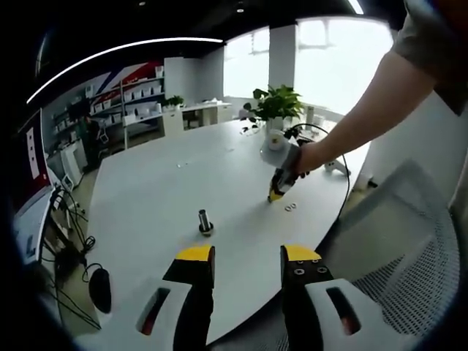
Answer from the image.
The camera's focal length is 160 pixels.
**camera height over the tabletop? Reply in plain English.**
It's 29 cm up.

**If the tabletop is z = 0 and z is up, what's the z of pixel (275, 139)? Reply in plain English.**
Its height is 20 cm.

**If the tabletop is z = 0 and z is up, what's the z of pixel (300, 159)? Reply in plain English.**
Its height is 16 cm.

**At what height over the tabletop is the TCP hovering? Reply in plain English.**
The tips are 19 cm up.

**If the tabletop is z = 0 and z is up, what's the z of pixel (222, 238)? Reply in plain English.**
It's 0 cm up.

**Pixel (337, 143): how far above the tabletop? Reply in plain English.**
It's 21 cm up.

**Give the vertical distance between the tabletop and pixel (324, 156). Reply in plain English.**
It's 18 cm up.

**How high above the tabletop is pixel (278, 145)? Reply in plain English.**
Its height is 19 cm.

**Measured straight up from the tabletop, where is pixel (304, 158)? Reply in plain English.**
It's 16 cm up.

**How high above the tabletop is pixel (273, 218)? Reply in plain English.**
It's 0 cm up.

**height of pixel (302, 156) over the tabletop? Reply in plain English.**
Its height is 17 cm.

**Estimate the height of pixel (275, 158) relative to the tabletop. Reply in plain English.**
It's 16 cm up.

